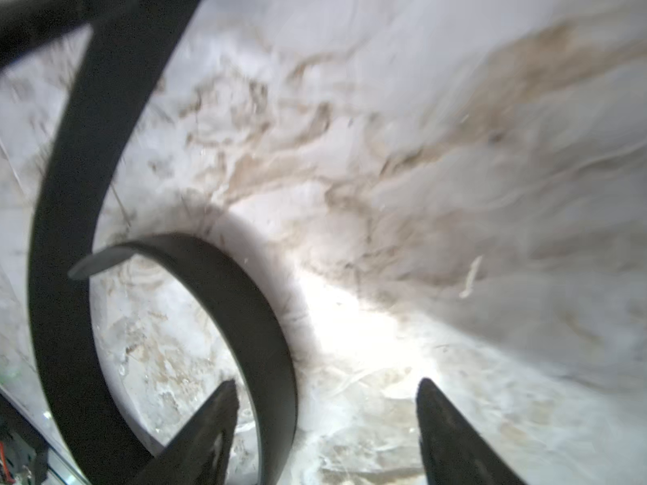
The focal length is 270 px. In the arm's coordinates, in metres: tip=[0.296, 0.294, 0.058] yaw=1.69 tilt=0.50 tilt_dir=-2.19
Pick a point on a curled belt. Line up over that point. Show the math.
Curled belt: at (255, 319)
Where the gripper would land: (360, 340)
Error right in the image ≈ -0.051 m
Error up in the image ≈ 0.007 m
Image right, in the arm's axes = (cos(yaw), sin(yaw)) = (cos(1.69), sin(1.69)) = (-0.119, 0.993)
Image up, in the arm's axes = (-sin(yaw), cos(yaw)) = (-0.993, -0.119)
Move = error right × image right + error up × image up = -0.051 × (-0.119, 0.993) + 0.007 × (-0.993, -0.119) = (-0.001, -0.051) m
New position = tip + move = (0.296, 0.294) + (-0.001, -0.051) = (0.295, 0.243) m
Length of the move = √((-0.001)² + (-0.051)²) = 0.051 m
Lined up before moving (within 0.02 m)? 0.051 ≥ 0.02, so no
